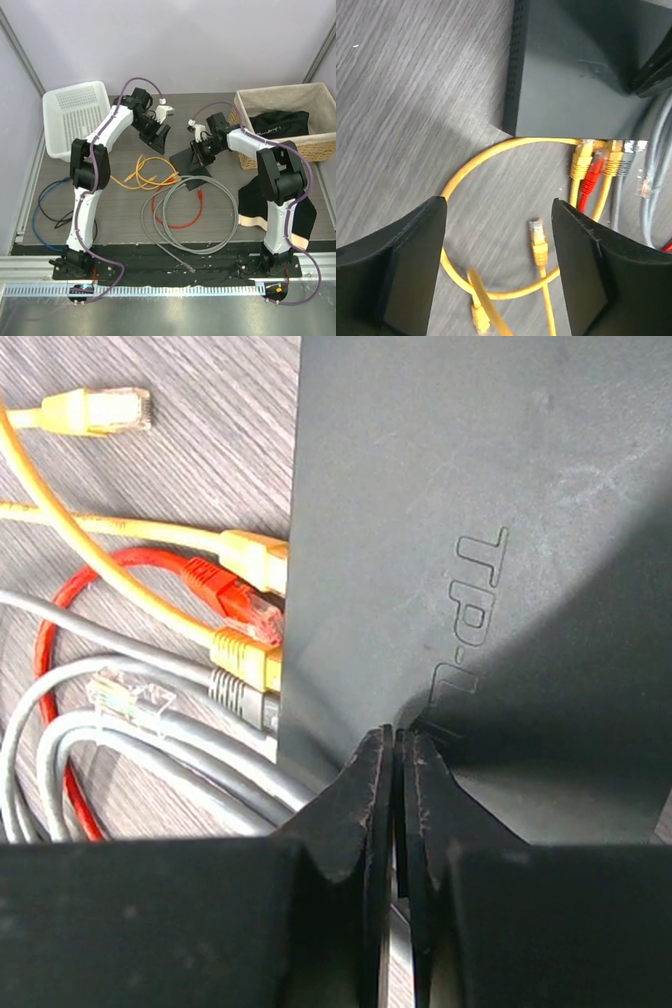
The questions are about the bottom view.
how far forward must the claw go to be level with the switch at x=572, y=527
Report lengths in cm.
1.1
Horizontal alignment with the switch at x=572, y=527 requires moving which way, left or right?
right
